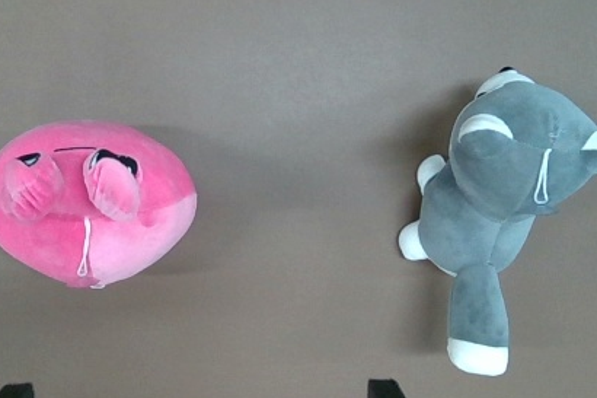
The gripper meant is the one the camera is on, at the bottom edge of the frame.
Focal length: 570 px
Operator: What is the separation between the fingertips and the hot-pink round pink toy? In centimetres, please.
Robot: 29.4cm.
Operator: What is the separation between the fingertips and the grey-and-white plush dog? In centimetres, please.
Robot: 38.3cm.
